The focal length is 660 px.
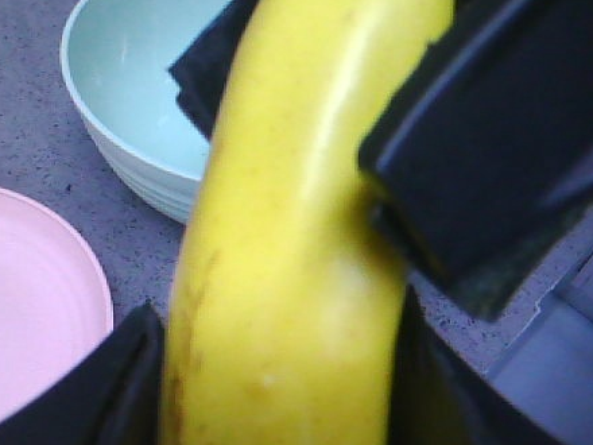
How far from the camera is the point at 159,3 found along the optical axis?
1.307 ft

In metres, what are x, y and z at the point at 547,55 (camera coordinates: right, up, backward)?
(0.029, 0.019, -0.077)

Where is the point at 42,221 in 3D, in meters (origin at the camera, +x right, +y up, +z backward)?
(-0.135, 0.000, -0.352)

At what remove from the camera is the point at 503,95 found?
77 millimetres

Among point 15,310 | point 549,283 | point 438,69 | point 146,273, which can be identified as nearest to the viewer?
point 438,69

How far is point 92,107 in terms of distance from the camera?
13.78 inches

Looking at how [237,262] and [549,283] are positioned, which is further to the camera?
[549,283]

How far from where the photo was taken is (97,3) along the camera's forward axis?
0.359 m

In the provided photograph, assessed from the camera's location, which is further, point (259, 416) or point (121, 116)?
point (121, 116)

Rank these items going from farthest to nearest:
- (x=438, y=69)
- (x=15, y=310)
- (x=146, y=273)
(x=146, y=273) → (x=15, y=310) → (x=438, y=69)

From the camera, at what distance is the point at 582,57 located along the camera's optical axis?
79 millimetres

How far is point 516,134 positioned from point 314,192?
0.027 m

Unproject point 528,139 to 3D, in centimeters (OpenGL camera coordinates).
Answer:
(2.8, 1.0, -7.9)

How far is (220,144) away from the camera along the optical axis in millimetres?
99

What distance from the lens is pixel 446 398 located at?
0.091m

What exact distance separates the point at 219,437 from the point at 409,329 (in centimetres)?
3.7

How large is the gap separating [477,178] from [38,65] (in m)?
0.442

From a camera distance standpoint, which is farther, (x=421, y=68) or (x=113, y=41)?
(x=113, y=41)

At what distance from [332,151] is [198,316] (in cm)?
3.0

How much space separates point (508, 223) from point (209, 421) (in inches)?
1.90

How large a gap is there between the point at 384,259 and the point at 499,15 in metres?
0.037

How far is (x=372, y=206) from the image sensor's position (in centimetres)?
8.9

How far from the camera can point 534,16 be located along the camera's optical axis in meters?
0.075
